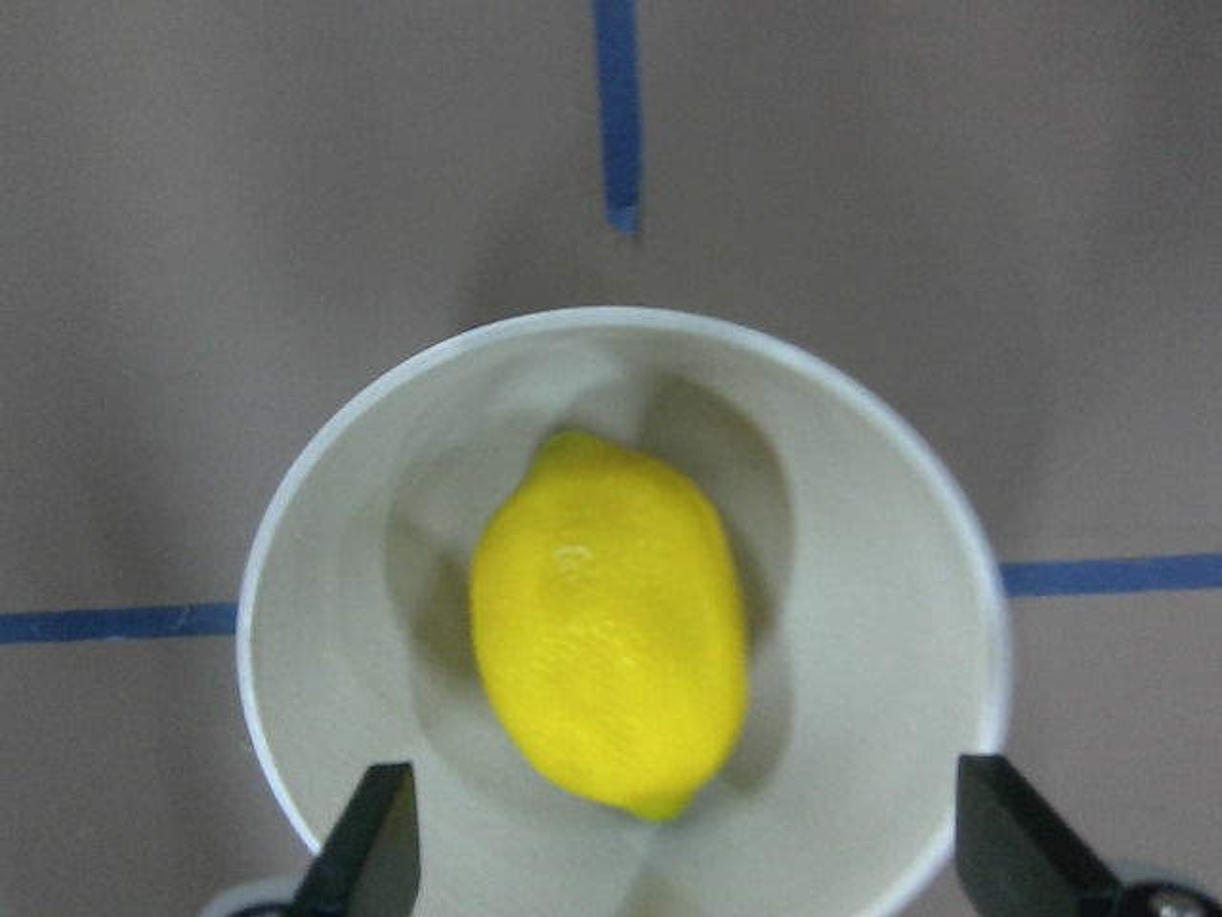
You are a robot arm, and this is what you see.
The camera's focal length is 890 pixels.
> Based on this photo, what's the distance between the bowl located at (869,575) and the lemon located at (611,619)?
6.8cm
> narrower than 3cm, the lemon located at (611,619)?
nope
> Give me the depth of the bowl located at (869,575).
21.1cm
